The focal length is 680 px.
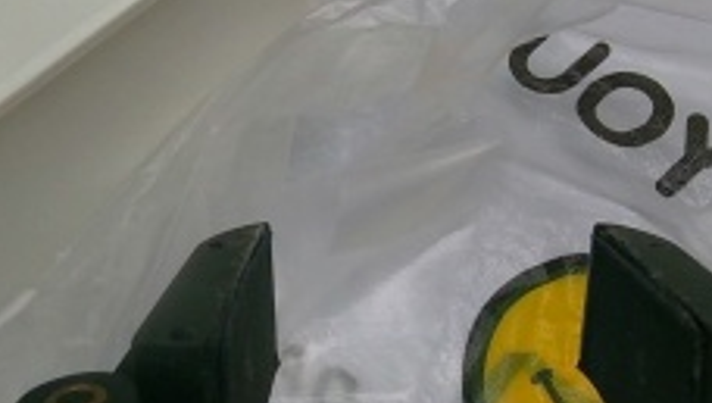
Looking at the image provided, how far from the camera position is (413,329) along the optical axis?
0.192 meters

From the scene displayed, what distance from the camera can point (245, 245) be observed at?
0.328ft

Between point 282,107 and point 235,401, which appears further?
point 282,107

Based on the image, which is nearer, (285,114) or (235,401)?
(235,401)

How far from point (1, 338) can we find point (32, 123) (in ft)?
0.163

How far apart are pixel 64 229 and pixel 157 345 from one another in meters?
0.137

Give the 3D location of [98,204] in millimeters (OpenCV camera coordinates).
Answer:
(-74, 1, 199)

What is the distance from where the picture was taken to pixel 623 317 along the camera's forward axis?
0.301 ft

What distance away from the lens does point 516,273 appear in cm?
19.5

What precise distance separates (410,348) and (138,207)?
0.082 metres

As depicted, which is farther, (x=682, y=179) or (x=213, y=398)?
(x=682, y=179)

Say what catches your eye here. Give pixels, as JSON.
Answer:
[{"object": "clear plastic bag", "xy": [697, 195]}]

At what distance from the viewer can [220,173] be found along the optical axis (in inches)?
7.22

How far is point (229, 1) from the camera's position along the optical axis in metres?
0.178

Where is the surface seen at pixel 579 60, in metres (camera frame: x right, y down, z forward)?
(0.069, -0.043, 0.211)

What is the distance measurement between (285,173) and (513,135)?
0.071 m

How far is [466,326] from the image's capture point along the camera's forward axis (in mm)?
190

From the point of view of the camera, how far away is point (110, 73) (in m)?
0.167
